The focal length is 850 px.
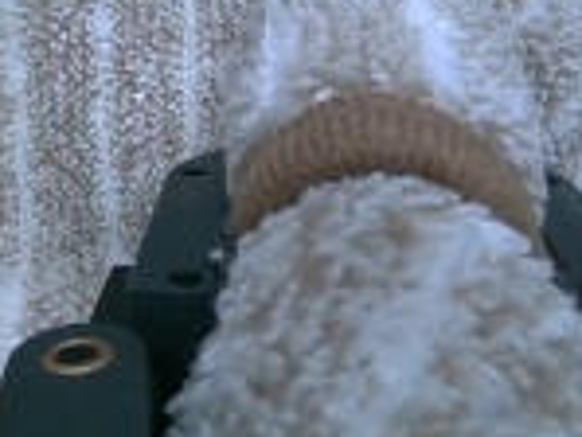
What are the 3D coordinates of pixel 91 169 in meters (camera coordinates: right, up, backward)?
(-0.029, 0.007, -0.122)

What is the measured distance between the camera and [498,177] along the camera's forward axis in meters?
0.088

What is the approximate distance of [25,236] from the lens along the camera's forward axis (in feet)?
0.388

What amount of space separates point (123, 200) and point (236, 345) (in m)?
0.055

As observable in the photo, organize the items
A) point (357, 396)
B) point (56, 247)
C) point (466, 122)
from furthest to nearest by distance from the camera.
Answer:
1. point (56, 247)
2. point (466, 122)
3. point (357, 396)

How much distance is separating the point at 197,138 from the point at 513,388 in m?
0.073

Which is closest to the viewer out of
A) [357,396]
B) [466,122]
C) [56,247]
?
[357,396]

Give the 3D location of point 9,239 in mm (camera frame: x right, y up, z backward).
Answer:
(-39, -3, -118)

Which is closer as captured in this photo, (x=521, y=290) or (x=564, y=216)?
(x=521, y=290)

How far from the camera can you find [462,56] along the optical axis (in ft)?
0.326

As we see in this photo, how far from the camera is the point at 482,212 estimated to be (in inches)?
3.24

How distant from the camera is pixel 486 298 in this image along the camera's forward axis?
0.234ft

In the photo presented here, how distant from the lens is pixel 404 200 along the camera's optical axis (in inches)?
3.17

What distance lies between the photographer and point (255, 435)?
2.56 inches

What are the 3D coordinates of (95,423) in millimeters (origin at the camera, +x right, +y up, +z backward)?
(-15, -16, -66)

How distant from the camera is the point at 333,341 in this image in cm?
6.9

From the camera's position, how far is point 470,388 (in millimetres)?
65

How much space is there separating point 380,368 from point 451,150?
30 mm

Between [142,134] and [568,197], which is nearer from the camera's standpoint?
[568,197]

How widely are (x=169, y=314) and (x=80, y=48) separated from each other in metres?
0.060

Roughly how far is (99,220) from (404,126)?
0.169 feet

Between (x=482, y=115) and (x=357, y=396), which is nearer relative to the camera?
(x=357, y=396)

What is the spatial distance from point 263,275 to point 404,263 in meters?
0.013
